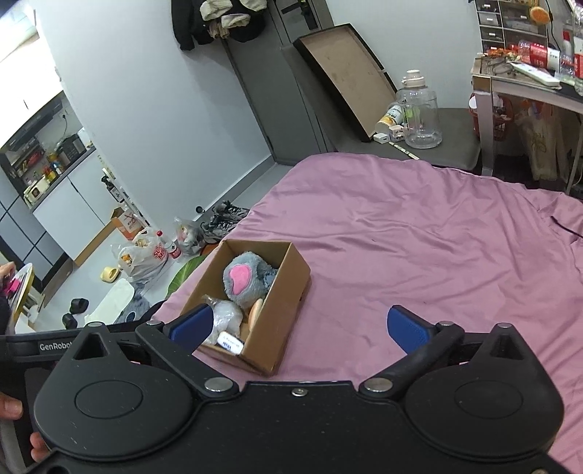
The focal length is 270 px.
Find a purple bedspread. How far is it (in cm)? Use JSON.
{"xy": [466, 249], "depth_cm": 38.5}
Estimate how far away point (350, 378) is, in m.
0.319
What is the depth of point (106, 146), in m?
1.046
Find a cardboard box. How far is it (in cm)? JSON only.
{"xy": [264, 349], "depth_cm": 34.2}
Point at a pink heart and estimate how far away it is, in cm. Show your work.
Location: (239, 274)
Opposite edges: (238, 264), (243, 290)
Size in pixels = √((243 − 238)² + (290 − 264)²) = 26 px
Real size ≈ 4.3 cm
Depth = focal length × real size ÷ size in pixels = 270 × 4.3 ÷ 26 = 44.7 cm
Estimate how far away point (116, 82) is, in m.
0.943
